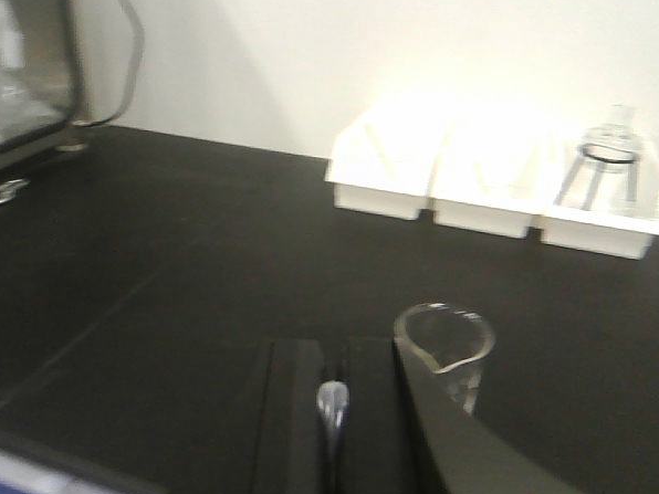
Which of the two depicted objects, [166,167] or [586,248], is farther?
[166,167]

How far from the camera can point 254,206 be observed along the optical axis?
90.9 centimetres

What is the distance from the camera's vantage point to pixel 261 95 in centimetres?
109.0

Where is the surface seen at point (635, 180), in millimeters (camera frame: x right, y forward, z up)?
(459, 825, 100)

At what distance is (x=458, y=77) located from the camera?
95.1 cm

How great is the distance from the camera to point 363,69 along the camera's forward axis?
1.00 metres

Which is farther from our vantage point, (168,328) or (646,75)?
(646,75)

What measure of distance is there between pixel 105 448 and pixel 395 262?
1.386 ft

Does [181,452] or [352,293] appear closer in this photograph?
[181,452]

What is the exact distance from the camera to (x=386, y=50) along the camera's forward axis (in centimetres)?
96.8

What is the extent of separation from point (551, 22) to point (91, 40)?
2.876ft

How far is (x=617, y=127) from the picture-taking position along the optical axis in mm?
847

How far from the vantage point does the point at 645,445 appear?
0.49 meters

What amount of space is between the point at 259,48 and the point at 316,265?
1.697 feet

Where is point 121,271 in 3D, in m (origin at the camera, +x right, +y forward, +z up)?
(-0.273, 0.721, -0.032)

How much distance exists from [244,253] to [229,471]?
0.64 meters

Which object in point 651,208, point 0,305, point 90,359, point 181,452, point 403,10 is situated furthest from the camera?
point 403,10

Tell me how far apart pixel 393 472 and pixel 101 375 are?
551mm

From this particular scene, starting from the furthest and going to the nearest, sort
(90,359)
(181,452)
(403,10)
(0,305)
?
(403,10) → (0,305) → (90,359) → (181,452)

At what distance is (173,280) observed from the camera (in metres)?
0.71

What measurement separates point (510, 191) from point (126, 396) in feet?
2.17

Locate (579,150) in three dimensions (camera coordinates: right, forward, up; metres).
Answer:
(0.379, 0.830, 0.146)

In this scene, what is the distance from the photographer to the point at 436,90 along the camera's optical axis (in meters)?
0.97
